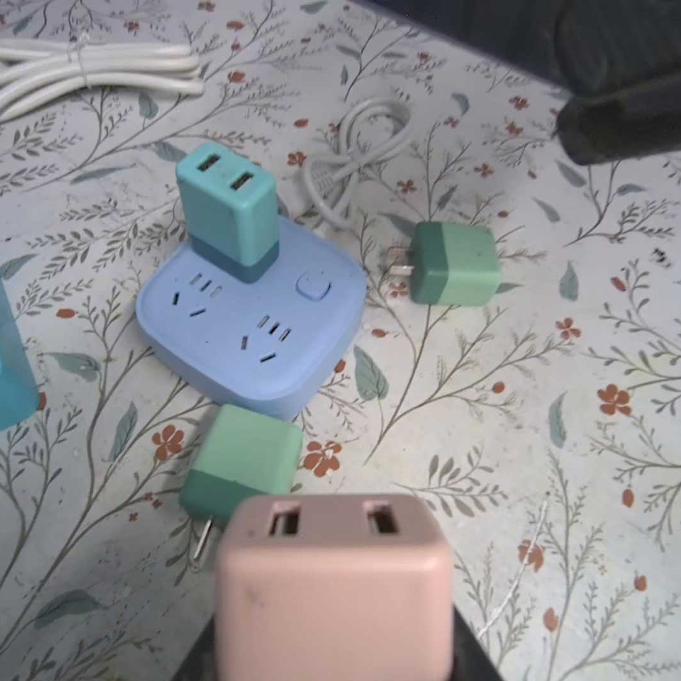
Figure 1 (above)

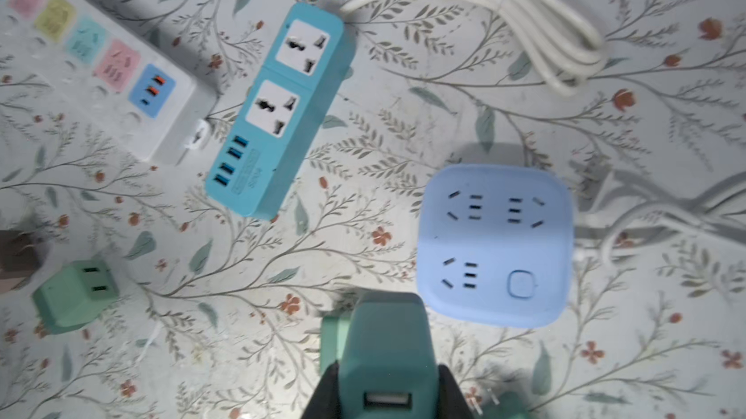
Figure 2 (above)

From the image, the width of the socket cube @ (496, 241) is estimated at 3.9 inches.
